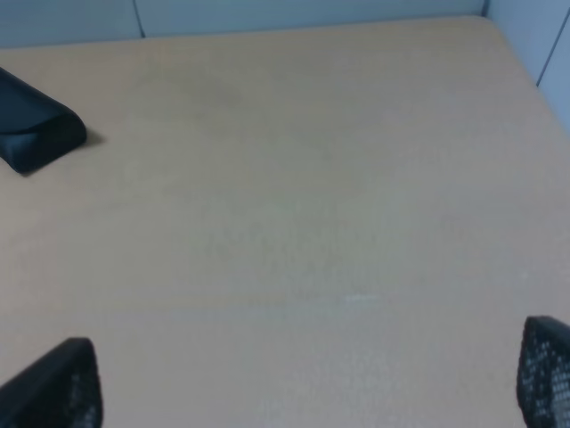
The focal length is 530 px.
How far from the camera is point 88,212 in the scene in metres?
0.479

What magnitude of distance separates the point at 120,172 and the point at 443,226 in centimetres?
30.1

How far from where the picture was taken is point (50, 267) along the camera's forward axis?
1.444ft

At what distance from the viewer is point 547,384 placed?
111mm

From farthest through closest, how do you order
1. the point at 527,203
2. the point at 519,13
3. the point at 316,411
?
1. the point at 519,13
2. the point at 527,203
3. the point at 316,411

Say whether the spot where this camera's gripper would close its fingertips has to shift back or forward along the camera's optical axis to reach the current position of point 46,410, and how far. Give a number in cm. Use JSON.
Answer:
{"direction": "back", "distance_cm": 3.0}

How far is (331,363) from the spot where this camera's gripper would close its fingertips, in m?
0.269

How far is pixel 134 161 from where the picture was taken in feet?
1.714

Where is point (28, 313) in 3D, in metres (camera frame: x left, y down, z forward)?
(0.193, 0.073, 0.412)

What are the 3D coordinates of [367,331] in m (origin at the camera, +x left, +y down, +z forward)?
(-0.062, 0.083, 0.394)

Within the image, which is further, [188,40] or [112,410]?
[188,40]

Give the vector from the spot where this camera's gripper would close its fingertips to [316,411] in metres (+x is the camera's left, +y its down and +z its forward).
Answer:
(-0.018, 0.097, 0.236)

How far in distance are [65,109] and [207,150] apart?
135 millimetres

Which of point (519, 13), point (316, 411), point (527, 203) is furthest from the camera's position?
point (519, 13)

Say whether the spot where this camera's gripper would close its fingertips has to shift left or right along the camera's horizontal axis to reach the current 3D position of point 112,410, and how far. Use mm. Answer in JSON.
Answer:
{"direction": "left", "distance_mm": 118}

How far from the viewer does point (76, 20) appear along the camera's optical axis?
64.5 centimetres

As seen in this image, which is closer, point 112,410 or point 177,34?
point 112,410

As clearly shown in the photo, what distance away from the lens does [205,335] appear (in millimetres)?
395

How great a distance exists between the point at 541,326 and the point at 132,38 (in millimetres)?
655

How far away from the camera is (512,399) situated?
0.358 m

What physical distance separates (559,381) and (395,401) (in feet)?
0.879

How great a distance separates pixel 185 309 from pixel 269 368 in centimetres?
8.1

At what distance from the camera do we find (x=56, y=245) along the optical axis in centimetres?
45.5

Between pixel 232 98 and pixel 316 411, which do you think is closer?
pixel 316 411

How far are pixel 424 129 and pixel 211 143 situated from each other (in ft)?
0.706

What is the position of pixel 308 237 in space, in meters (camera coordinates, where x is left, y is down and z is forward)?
(-0.022, 0.017, 0.454)

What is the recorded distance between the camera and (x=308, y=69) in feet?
2.038
